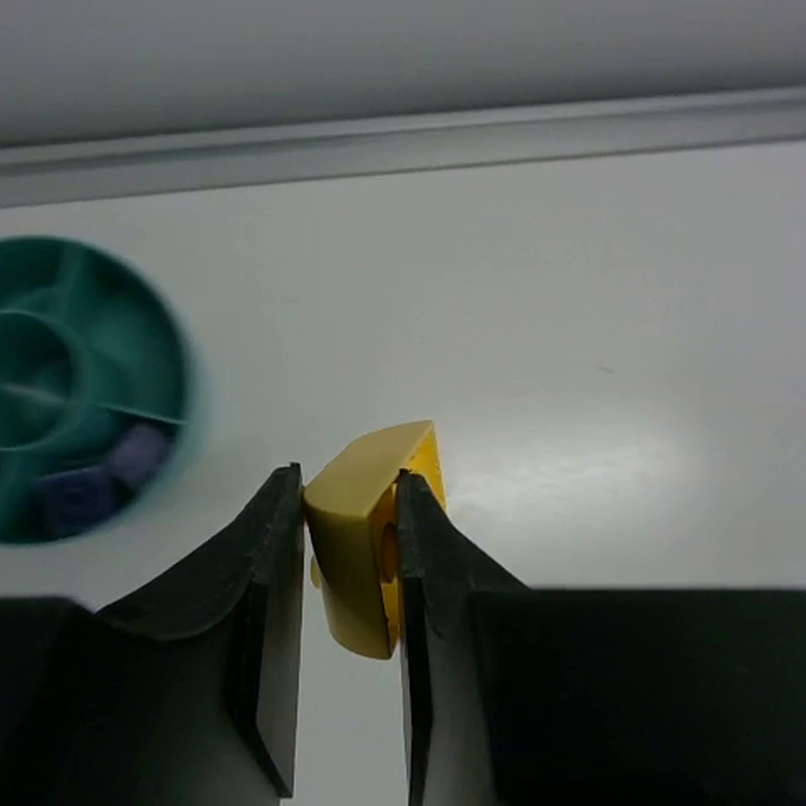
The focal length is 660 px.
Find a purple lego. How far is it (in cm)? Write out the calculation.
Pixel: (140, 454)
Opposite edges: (120, 479), (159, 431)
Size in the image = sqrt((159 - 120)^2 + (479 - 431)^2) = 62 px
Physical size ≈ 3.1 cm
Distance = focal length * physical size / size in the image = 660 * 3.1 / 62 = 33.0 cm
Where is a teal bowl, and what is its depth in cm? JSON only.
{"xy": [29, 353], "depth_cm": 32.2}
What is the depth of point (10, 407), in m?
0.310
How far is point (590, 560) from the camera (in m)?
0.426
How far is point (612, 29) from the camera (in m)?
0.419
